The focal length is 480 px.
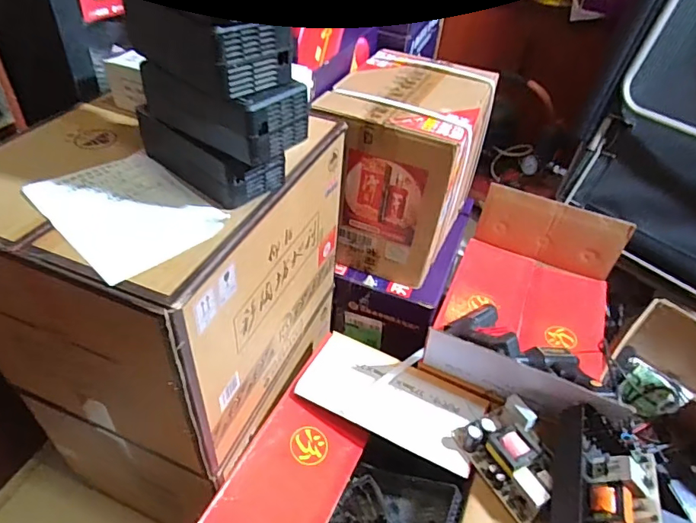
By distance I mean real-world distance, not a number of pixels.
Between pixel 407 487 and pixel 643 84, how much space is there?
3.073ft

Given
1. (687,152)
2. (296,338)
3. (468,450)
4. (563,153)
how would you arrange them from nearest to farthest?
1. (468,450)
2. (296,338)
3. (687,152)
4. (563,153)

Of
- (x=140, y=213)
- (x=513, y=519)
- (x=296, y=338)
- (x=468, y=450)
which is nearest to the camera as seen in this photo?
(x=140, y=213)

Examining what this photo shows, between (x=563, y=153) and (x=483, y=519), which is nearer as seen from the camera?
(x=483, y=519)

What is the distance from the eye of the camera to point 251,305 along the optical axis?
0.550m

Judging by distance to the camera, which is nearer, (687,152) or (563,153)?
(687,152)

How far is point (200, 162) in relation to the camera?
0.485m

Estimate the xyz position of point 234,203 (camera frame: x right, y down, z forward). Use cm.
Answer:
(-11.6, -6.0, 49.2)

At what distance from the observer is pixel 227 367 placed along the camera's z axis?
21.25 inches

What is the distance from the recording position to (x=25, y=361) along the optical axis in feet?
1.965

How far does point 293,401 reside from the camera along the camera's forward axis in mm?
714

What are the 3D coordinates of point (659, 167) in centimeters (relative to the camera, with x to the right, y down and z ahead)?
(67.1, -20.3, 103.0)

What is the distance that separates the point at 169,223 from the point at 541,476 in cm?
53.5

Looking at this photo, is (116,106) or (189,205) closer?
(189,205)

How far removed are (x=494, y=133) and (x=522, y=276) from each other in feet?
2.060

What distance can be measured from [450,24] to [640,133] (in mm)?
698

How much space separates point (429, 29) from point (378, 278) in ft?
1.902

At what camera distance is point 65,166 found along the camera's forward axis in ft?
1.759

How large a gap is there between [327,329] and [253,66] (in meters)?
0.560

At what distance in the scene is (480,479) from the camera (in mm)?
642

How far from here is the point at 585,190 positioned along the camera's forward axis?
113.7 cm

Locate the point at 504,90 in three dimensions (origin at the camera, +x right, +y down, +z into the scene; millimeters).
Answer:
(444, -485, 1355)

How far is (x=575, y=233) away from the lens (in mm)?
925
